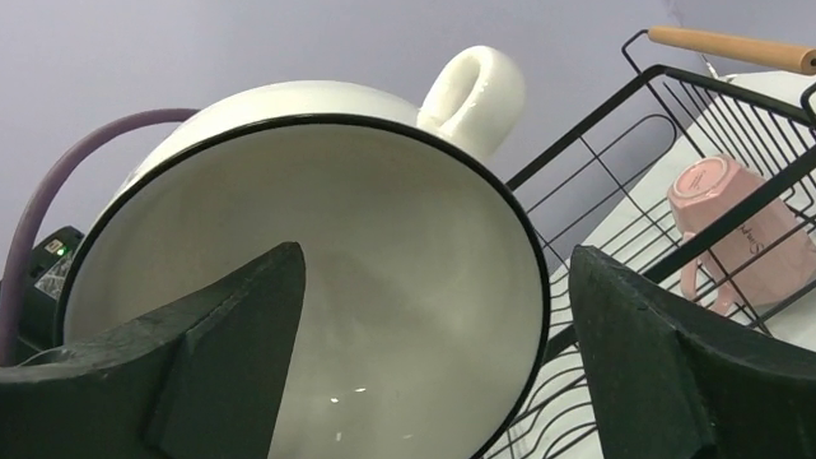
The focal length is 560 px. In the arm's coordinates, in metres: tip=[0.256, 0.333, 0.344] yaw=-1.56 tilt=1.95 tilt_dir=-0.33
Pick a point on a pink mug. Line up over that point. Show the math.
Pink mug: at (716, 182)
Where the gripper would land: (467, 287)
Gap right in the picture: about 0.113 m
Gap up in the picture: about 0.268 m
Picture right, in the arm's axes = (cos(yaw), sin(yaw)) = (cos(-1.56), sin(-1.56)) = (0.011, -1.000)
Picture up, in the arm's axes = (-sin(yaw), cos(yaw)) = (1.000, 0.011)
Move = gap right * picture right + gap up * picture up = 0.113 * (0.011, -1.000) + 0.268 * (1.000, 0.011) = (0.269, -0.110) m
Goal = tip + move = (0.256, 0.333) + (0.269, -0.110) = (0.525, 0.223) m
Length of the move = sqrt(0.269^2 + (-0.110)^2) = 0.291 m
Lined up before moving (within 0.02 m)? 0.291 >= 0.02, so no
